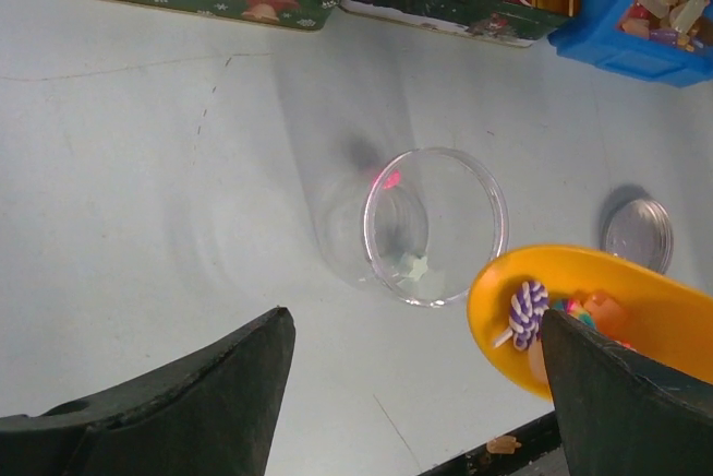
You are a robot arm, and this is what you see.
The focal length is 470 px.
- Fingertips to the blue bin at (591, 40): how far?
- 0.293 meters.
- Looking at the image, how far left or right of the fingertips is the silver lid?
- Right by 0.213 meters.
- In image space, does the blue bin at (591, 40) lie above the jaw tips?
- Yes.
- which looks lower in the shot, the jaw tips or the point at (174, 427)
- The point at (174, 427).
